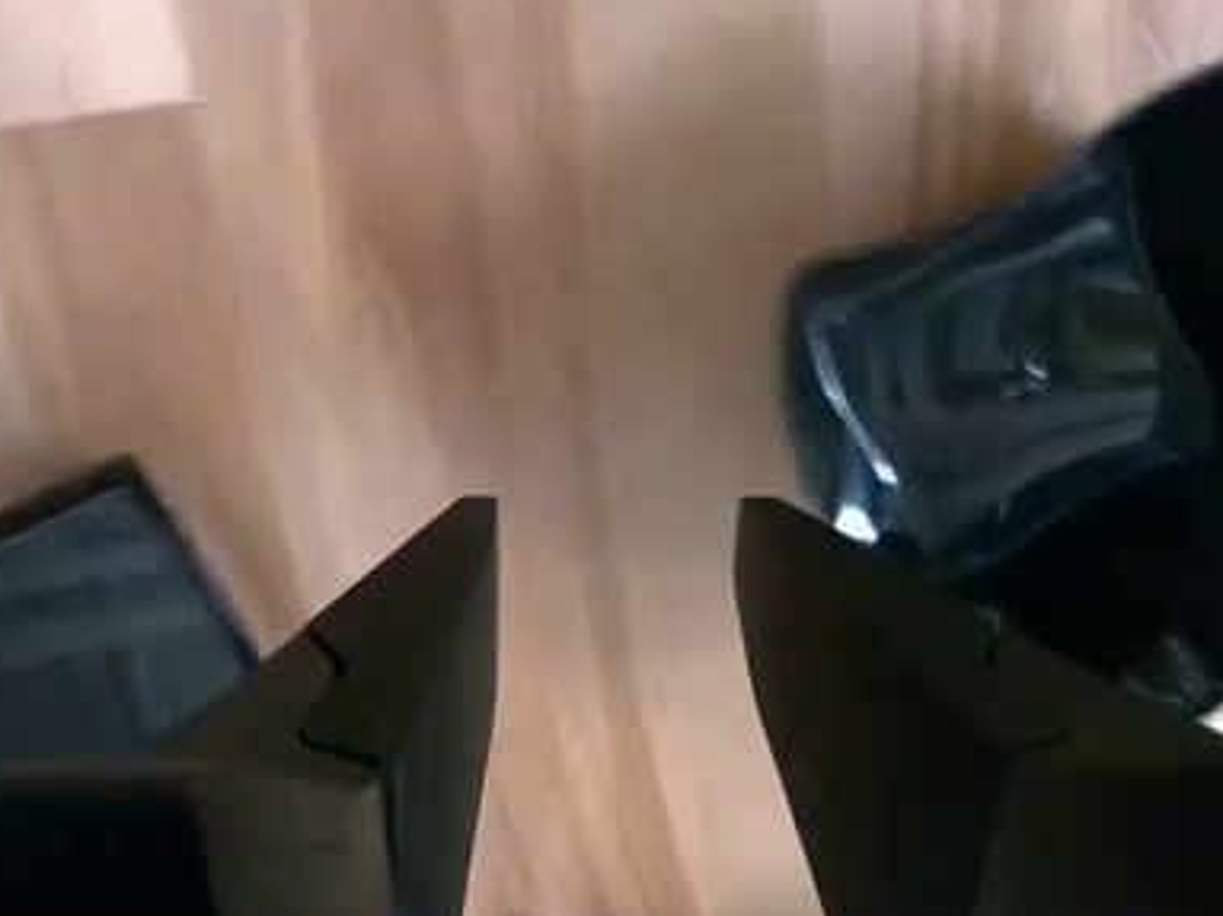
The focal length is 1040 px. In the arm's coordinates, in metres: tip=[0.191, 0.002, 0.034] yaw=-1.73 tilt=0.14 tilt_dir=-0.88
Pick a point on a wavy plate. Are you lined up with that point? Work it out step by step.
Wavy plate: pixel (1154, 343)
Spot straight below the gripper: (576, 407)
Offset right in the picture ≈ 0.087 m
Offset up in the picture ≈ 0.009 m
Picture right, in the arm's axes = (cos(yaw), sin(yaw)) = (cos(-1.73), sin(-1.73)) = (-0.159, -0.987)
Picture up, in the arm's axes = (-sin(yaw), cos(yaw)) = (0.987, -0.159)
Move = offset right × picture right + offset up × picture up = 0.087 × (-0.159, -0.987) + 0.009 × (0.987, -0.159) = (-0.005, -0.087) m
Goal = tip + move = (0.191, 0.002) + (-0.005, -0.087) = (0.186, -0.085) m
Length of the move = √((-0.005)² + (-0.087)²) = 0.087 m
Lined up (within 0.02 m)? 0.087 ≥ 0.02, so no
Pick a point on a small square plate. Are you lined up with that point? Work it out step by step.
Small square plate: pixel (4, 617)
Spot straight below the gripper: (576, 407)
Offset right in the picture ≈ -0.083 m
Offset up in the picture ≈ -0.028 m
Picture right, in the arm's axes = (cos(yaw), sin(yaw)) = (cos(-1.73), sin(-1.73)) = (-0.159, -0.987)
Picture up, in the arm's axes = (-sin(yaw), cos(yaw)) = (0.987, -0.159)
Move = offset right × picture right + offset up × picture up = -0.083 × (-0.159, -0.987) + (-0.028) × (0.987, -0.159) = (-0.014, 0.086) m
Goal = tip + move = (0.191, 0.002) + (-0.014, 0.086) = (0.177, 0.088) m
Length of the move = √((-0.014)² + 0.086²) = 0.087 m
Lined up (within 0.02 m)? 0.087 ≥ 0.02, so no
